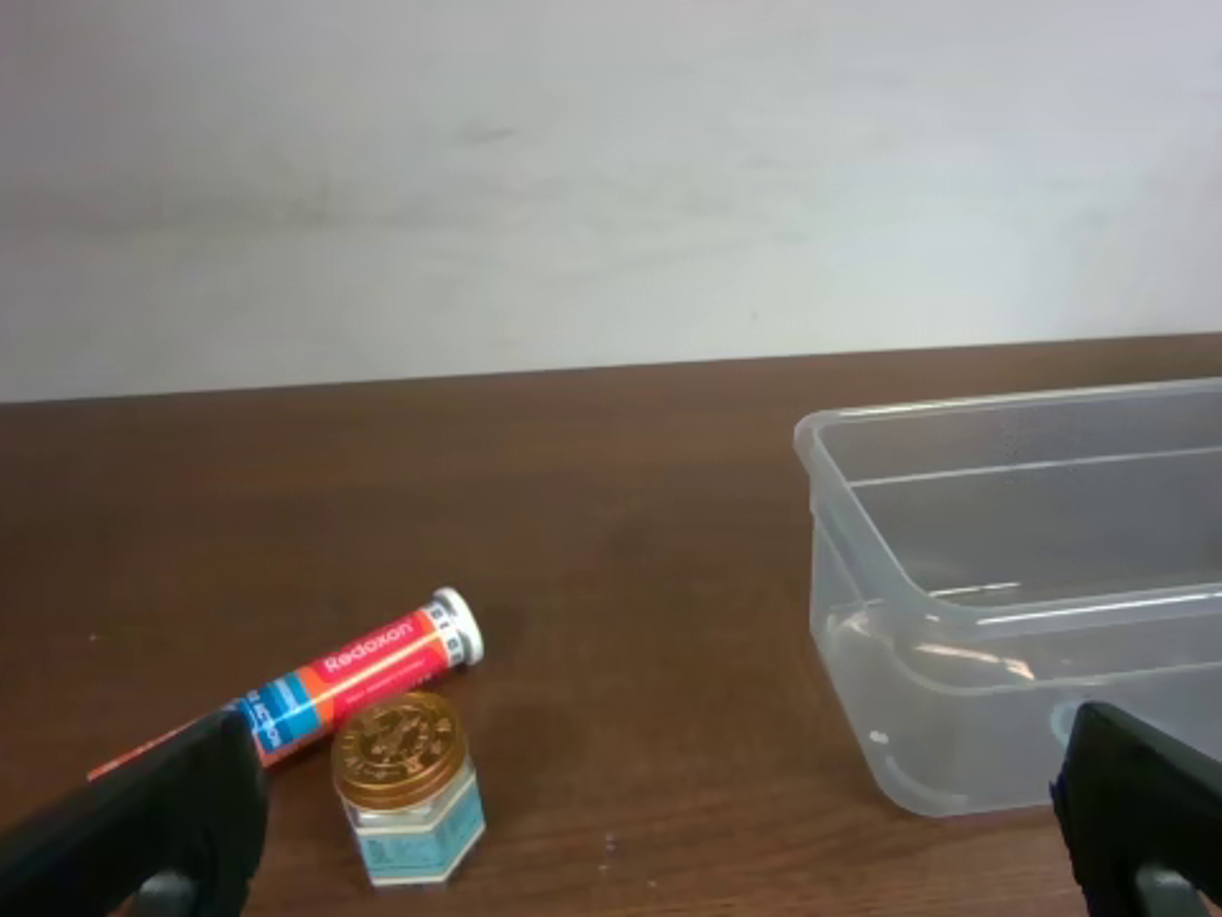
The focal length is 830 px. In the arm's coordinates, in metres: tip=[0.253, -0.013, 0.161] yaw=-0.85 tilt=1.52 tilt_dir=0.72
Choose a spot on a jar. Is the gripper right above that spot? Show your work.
Jar: at (408, 778)
Going straight down, the gripper lands: below the image
Gap right in the image ≈ -0.077 m
Gap up in the image ≈ 0.098 m
Image right, in the arm's axes = (cos(yaw), sin(yaw)) = (cos(-0.85), sin(-0.85)) = (0.660, -0.751)
Image up, in the arm's axes = (-sin(yaw), cos(yaw)) = (0.751, 0.660)
Move = gap right × image right + gap up × image up = -0.077 × (0.660, -0.751) + 0.098 × (0.751, 0.660) = (0.023, 0.123) m
Goal = tip + move = (0.253, -0.013) + (0.023, 0.123) = (0.276, 0.110) m
Distance to move = √(0.023² + 0.123²) = 0.125 m
Lined up (within 0.02 m)? 0.125 ≥ 0.02, so no
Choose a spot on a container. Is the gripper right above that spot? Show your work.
Container: at (1075, 413)
Going straight down, the gripper lands: below the image
Gap right in the image ≈ 0.168 m
Gap up in the image ≈ 0.243 m
Image right, in the arm's axes = (cos(yaw), sin(yaw)) = (cos(-0.85), sin(-0.85)) = (0.660, -0.751)
Image up, in the arm's axes = (-sin(yaw), cos(yaw)) = (0.751, 0.660)
Move = gap right × image right + gap up × image up = 0.168 × (0.660, -0.751) + 0.243 × (0.751, 0.660) = (0.293, 0.034) m
Goal = tip + move = (0.253, -0.013) + (0.293, 0.034) = (0.546, 0.021) m
Distance to move = √(0.293² + 0.034²) = 0.295 m
Lined up (within 0.02 m)? 0.295 ≥ 0.02, so no
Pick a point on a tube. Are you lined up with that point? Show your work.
Tube: at (350, 673)
Going straight down, the gripper lands: below the image
Gap right in the image ≈ -0.121 m
Gap up in the image ≈ 0.165 m
Image right, in the arm's axes = (cos(yaw), sin(yaw)) = (cos(-0.85), sin(-0.85)) = (0.660, -0.751)
Image up, in the arm's axes = (-sin(yaw), cos(yaw)) = (0.751, 0.660)
Move = gap right × image right + gap up × image up = -0.121 × (0.660, -0.751) + 0.165 × (0.751, 0.660) = (0.044, 0.200) m
Goal = tip + move = (0.253, -0.013) + (0.044, 0.200) = (0.297, 0.187) m
Distance to move = √(0.044² + 0.200²) = 0.205 m
Lined up (within 0.02 m)? 0.205 ≥ 0.02, so no
